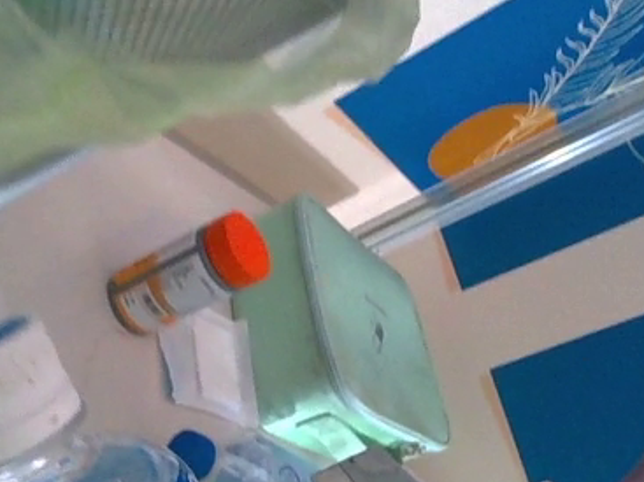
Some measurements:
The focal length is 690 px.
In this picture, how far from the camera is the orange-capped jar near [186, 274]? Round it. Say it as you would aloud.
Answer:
Forty-six centimetres
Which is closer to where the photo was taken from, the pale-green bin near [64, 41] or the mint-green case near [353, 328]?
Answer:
The pale-green bin
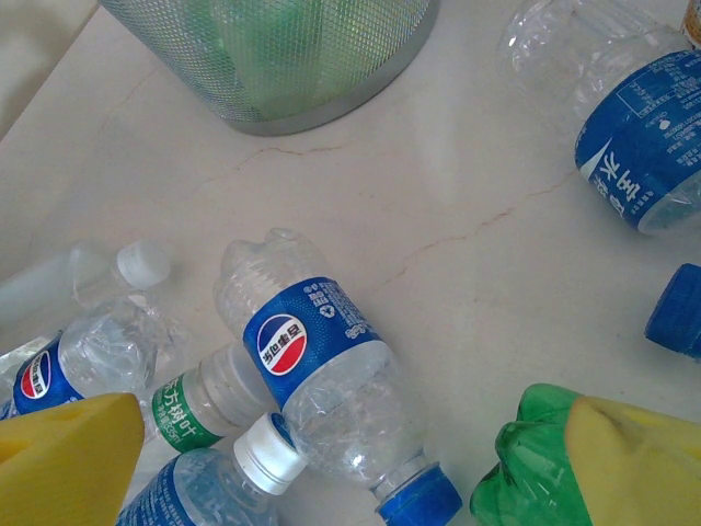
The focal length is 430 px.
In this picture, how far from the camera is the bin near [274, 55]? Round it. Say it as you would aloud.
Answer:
Twenty-five centimetres
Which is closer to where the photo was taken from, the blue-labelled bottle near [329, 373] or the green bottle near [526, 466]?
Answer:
The green bottle
